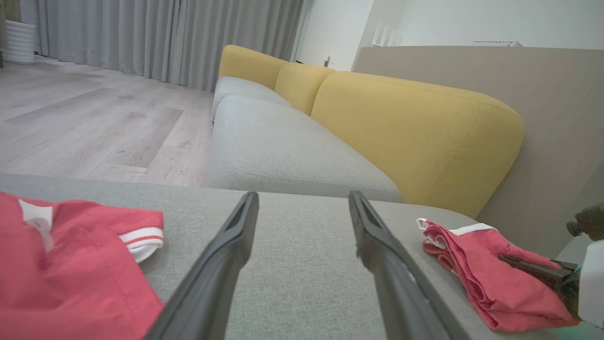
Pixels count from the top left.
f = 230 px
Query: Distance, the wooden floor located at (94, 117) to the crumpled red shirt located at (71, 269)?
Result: Approximately 1666mm.
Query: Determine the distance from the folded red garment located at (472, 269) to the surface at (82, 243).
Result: My estimate is 383mm.
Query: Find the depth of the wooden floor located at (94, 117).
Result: Roughly 1336mm.
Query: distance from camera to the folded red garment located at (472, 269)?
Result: Its depth is about 262mm.
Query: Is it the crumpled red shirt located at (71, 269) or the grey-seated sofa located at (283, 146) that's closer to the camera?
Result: The crumpled red shirt is the nearer one.
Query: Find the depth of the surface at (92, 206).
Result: About 213mm from the camera.
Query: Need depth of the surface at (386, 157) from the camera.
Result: I'd estimate 869mm.
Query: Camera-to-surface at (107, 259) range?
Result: It's 167mm away.
